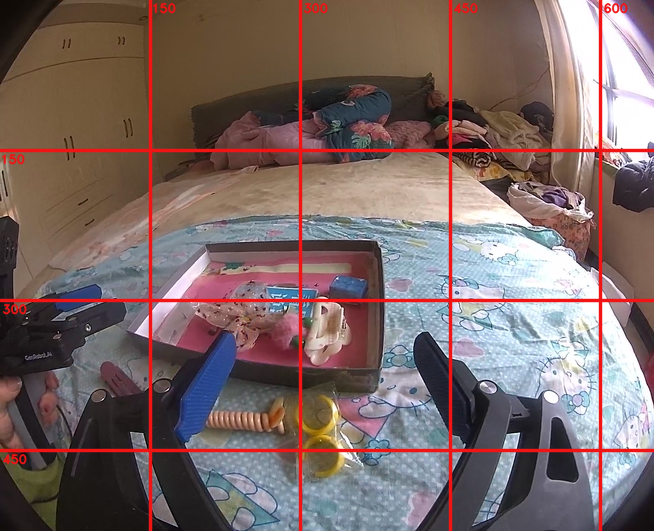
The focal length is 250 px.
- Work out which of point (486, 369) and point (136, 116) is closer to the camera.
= point (486, 369)
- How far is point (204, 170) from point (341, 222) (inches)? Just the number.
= 61.7
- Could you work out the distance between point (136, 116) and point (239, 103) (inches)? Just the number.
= 52.9
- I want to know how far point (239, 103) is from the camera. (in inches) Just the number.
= 70.3
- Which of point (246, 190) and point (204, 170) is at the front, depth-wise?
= point (246, 190)
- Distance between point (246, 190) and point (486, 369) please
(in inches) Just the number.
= 35.2
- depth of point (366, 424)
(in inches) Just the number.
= 7.1
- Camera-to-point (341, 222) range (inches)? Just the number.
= 20.7
